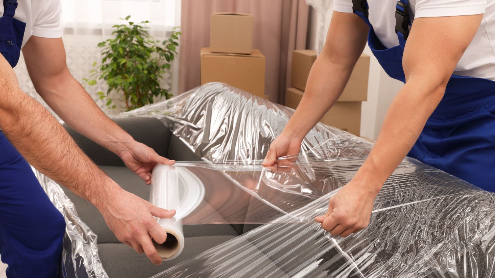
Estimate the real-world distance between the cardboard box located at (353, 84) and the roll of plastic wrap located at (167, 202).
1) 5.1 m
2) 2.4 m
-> 2
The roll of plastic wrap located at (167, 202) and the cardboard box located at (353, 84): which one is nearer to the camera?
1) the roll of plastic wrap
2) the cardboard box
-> 1
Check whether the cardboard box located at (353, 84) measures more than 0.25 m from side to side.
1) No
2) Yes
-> 2
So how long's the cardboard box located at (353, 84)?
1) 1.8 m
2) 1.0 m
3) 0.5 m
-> 3
